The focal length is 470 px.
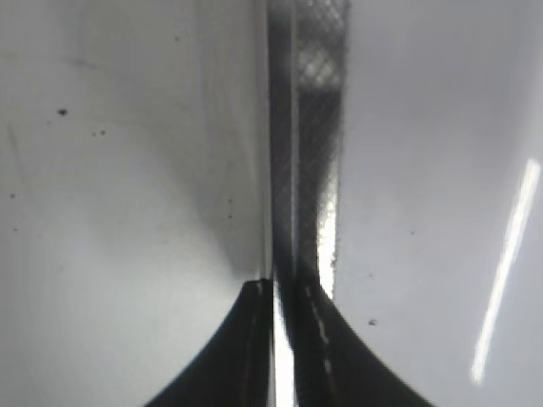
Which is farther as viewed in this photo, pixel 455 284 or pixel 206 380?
pixel 455 284

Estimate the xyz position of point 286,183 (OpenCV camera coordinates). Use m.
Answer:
(0.003, -0.004, 0.094)

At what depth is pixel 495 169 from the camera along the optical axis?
3.85 inches

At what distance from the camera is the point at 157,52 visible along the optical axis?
80 mm

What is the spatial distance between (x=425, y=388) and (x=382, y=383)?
65 millimetres

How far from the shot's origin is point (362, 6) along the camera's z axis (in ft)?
0.26

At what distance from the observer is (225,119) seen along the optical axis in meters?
0.09

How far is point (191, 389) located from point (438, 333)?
0.236 ft

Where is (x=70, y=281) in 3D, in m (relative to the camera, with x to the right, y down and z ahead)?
(-0.044, 0.017, 0.102)

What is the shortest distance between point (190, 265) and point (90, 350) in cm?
3.4

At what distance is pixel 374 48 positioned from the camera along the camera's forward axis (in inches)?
3.27

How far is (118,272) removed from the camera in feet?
0.33

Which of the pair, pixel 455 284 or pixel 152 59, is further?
pixel 455 284

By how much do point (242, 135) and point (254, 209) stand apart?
0.63 inches

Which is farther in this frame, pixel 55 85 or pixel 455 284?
pixel 455 284

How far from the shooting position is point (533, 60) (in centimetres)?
8.8

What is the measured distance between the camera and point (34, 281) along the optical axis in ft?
0.33

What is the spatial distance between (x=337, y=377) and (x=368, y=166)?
0.132 ft

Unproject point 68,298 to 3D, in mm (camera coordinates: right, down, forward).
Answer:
(-45, 21, 104)

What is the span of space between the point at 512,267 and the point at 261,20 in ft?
0.27

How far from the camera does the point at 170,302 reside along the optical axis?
0.11 m
